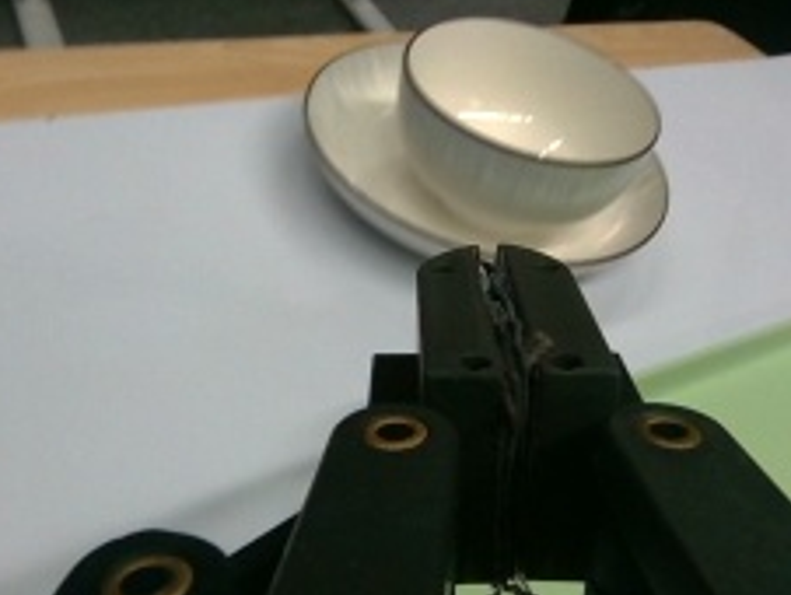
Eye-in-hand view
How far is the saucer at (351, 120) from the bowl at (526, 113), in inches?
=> ~3.4in
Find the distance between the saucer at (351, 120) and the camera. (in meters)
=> ~0.384m
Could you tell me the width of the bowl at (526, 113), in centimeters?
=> ~11.2cm
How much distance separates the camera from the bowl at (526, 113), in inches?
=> ~14.6in
